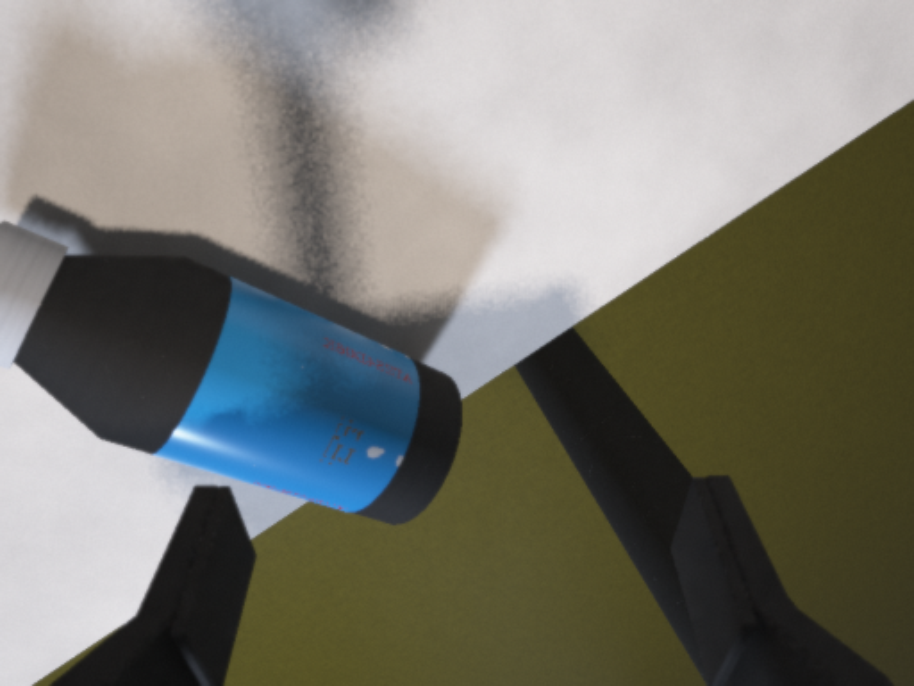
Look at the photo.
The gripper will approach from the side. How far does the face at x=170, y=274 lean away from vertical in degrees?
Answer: 8
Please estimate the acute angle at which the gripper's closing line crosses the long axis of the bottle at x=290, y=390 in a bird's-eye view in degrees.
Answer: 37
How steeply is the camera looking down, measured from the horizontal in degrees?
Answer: 54
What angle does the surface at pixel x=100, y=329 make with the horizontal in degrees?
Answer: 40
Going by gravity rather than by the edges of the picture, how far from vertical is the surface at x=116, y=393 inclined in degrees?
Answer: 65
